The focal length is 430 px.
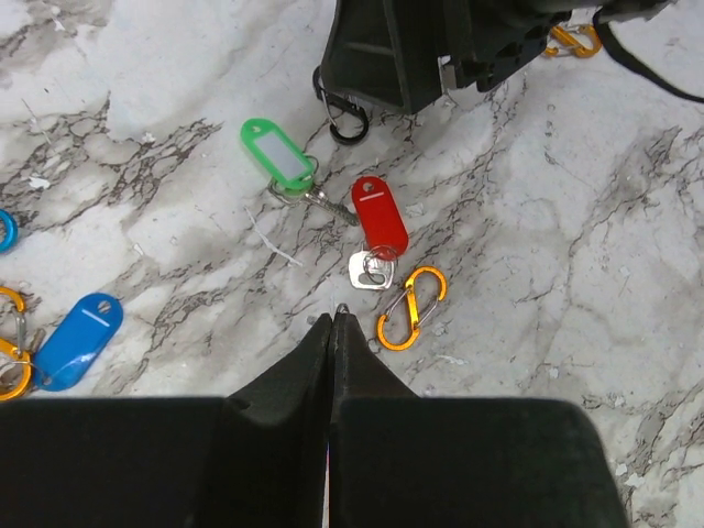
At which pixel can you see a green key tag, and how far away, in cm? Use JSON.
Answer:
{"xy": [277, 154], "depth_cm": 22.9}

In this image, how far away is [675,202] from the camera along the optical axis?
28.6 cm

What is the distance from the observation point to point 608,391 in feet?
0.83

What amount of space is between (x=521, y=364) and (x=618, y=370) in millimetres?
65

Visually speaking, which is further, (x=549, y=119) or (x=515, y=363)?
(x=549, y=119)

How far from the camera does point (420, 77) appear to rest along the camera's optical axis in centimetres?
16.6

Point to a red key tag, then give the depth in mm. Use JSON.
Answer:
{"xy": [380, 212], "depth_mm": 237}

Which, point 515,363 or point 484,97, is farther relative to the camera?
point 484,97

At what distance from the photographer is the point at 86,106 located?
219mm

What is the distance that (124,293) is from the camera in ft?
0.68

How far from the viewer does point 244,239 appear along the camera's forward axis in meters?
0.22

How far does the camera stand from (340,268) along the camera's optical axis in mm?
232

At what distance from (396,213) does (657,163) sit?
19.3cm

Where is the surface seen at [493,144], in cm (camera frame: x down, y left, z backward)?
(-7.7, -8.5, -26.5)

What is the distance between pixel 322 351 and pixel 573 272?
0.21 m

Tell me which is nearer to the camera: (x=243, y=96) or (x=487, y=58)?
(x=487, y=58)

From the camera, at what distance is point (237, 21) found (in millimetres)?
244

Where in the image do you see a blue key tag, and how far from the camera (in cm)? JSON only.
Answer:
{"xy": [80, 342], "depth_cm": 19.9}

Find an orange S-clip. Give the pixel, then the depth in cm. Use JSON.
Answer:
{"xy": [413, 309], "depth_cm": 23.3}

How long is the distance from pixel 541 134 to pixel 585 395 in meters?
0.16

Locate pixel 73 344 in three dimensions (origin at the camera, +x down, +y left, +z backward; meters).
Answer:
(0.035, 0.131, -0.198)
